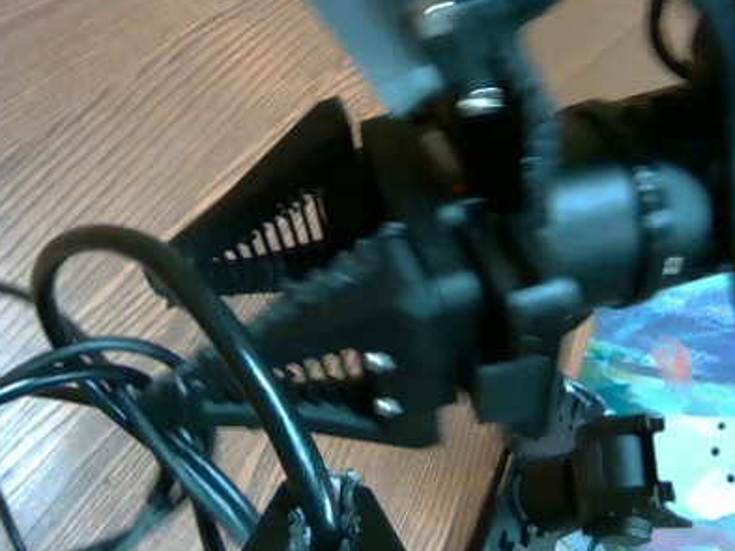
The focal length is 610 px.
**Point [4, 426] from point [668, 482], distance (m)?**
about 0.434 m

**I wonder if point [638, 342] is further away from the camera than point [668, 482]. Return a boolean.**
true

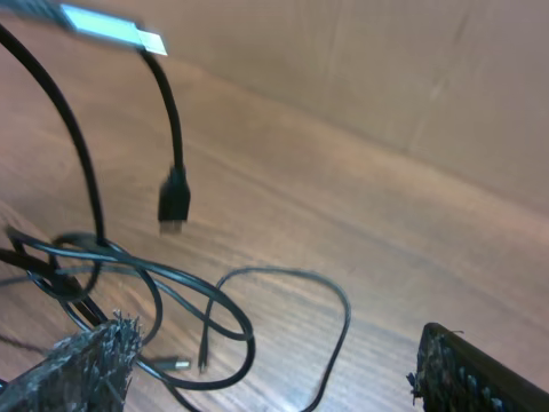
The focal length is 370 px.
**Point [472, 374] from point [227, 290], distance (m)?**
about 0.366 m

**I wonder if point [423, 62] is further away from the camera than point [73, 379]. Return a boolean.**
true

